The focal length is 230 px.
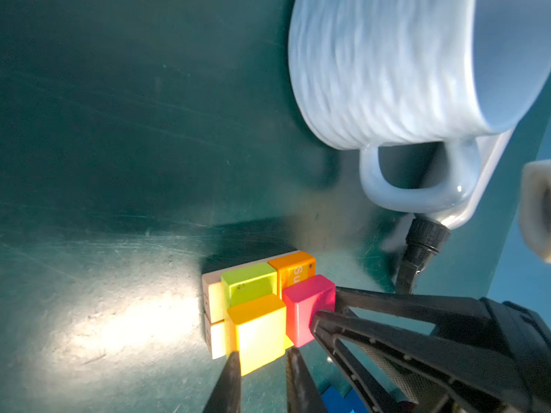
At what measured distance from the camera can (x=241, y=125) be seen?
0.133 m

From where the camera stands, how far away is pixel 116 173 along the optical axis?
105mm

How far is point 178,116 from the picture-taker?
0.115 meters

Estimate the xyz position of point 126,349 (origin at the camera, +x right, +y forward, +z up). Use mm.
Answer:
(-84, 120, -76)

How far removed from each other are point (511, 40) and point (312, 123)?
9.4 cm

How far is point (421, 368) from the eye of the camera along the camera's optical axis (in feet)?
0.358

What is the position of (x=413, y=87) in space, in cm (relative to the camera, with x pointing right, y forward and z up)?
(5.1, 9.3, 4.0)

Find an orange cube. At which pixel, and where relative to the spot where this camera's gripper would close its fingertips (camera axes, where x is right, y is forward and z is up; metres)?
[259, 332], offset (-0.003, 0.026, -0.002)

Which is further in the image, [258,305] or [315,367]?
[315,367]

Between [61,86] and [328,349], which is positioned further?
[328,349]

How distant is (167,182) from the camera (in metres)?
0.117

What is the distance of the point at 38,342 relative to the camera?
0.322ft

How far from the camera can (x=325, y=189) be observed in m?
0.177

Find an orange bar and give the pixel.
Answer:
(294, 267)

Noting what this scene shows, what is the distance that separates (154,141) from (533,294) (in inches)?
24.43

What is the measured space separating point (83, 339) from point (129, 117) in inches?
4.17

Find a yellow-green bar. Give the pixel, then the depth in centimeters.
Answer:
(248,282), 12.3 centimeters

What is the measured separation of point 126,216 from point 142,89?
0.181 ft

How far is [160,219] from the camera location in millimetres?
119

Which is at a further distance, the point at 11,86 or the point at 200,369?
the point at 200,369
